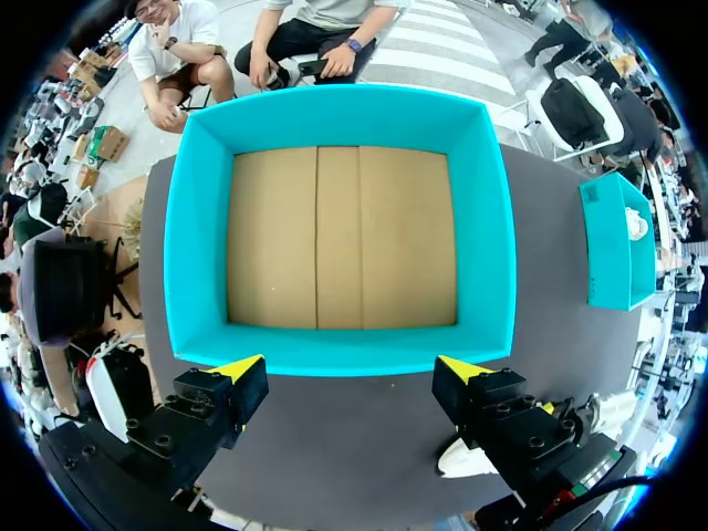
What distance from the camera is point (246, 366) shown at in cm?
9.3

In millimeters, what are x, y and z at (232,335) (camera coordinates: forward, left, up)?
(275, 158, -86)

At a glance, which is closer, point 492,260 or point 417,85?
point 492,260

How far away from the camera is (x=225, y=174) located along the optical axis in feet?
1.01

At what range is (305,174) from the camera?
32.9cm

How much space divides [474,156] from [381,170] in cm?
14.1

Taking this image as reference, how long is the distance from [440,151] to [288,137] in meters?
0.24

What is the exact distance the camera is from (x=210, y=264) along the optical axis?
0.942ft

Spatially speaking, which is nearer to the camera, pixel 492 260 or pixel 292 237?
pixel 492 260

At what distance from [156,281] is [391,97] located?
0.48m

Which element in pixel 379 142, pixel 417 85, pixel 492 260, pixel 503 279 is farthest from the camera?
pixel 417 85

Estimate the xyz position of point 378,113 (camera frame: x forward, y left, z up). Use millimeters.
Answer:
(244, -34, 197)

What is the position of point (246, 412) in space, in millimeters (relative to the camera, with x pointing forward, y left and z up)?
(82, 46, -62)

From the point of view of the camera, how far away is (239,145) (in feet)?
0.98

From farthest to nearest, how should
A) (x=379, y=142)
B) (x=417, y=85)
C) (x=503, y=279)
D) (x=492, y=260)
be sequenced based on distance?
(x=417, y=85) > (x=379, y=142) > (x=492, y=260) > (x=503, y=279)

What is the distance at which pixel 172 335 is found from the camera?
195 mm

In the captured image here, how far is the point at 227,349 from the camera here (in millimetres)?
229

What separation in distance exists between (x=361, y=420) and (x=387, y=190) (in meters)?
0.38

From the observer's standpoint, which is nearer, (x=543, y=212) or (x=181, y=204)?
(x=181, y=204)

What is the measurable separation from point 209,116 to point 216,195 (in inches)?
4.72

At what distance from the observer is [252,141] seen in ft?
0.96

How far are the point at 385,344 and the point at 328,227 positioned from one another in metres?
0.18

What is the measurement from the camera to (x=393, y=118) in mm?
254
